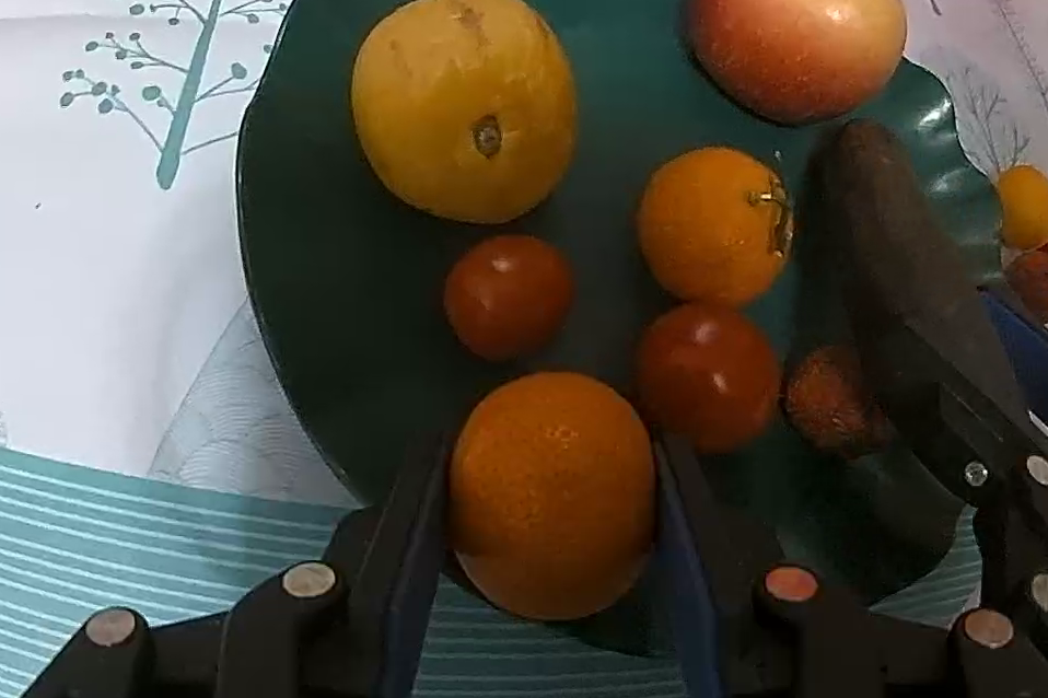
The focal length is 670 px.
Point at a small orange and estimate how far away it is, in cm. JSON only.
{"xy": [717, 219], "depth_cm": 15.1}
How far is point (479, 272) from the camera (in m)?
0.143
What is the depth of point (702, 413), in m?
0.146
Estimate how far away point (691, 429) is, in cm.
14.8
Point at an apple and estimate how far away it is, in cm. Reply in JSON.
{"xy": [795, 31], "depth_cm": 17.0}
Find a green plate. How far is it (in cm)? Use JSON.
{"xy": [346, 268], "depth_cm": 14.8}
